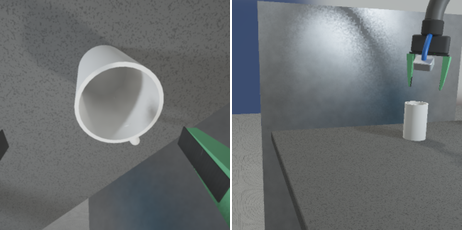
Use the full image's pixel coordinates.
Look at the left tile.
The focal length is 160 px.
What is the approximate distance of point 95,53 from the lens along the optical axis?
15.7 centimetres

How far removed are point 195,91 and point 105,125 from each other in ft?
0.553

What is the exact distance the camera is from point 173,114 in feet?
0.891

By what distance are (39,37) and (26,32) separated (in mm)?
15

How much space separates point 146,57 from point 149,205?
592mm

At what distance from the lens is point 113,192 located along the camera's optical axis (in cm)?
77.3

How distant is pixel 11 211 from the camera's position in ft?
1.070

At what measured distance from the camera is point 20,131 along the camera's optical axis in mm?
237

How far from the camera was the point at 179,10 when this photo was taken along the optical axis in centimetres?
20.0

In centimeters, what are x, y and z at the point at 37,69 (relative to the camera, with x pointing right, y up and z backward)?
(-10.2, 6.0, -19.8)

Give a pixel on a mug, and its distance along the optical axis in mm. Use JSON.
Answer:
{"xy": [116, 96], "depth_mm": 215}

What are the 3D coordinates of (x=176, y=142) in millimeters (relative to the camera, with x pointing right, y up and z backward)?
(257, -117, -736)

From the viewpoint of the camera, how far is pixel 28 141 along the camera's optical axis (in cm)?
24.8

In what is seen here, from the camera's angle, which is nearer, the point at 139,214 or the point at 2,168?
the point at 2,168

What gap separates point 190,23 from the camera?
0.209 metres

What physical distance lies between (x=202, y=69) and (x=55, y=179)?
0.311m
